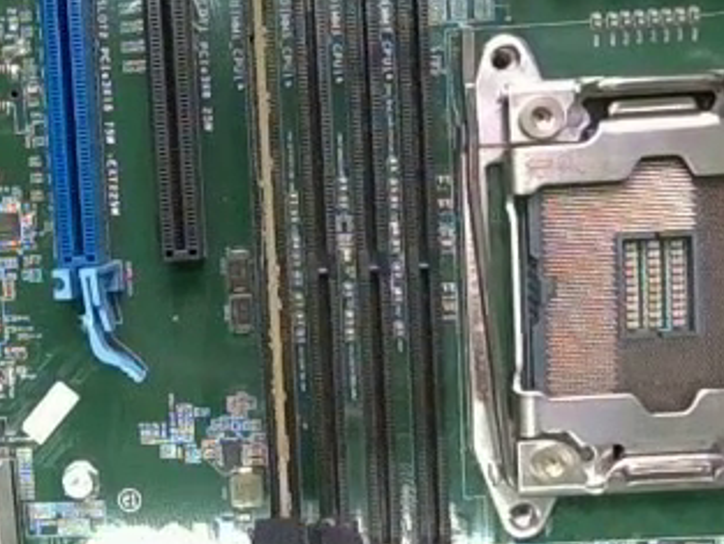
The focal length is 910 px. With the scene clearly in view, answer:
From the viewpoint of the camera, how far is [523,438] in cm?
19.2

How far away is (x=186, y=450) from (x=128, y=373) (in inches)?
0.80

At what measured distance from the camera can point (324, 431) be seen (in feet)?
0.622

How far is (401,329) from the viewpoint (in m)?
0.190

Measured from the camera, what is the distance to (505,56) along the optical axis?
191 mm

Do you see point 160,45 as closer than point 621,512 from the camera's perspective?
Yes

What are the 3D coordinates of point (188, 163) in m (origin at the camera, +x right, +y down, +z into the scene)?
(-0.035, -0.022, 0.182)

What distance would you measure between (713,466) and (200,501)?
0.106 metres

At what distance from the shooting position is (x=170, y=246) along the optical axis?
0.181 meters

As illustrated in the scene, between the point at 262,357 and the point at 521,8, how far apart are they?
0.089 m

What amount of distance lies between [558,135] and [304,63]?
0.053 meters

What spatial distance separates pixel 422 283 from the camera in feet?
0.622

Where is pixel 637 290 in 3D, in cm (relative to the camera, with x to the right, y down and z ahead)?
(5.5, 0.4, 19.3)

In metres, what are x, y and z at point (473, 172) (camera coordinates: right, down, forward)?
(0.022, -0.020, 0.188)

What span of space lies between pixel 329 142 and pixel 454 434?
0.066m

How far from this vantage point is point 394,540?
0.630 ft

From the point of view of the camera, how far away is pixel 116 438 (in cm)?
18.9

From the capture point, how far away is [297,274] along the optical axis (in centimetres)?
18.8

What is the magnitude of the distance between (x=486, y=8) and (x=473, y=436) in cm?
8.8
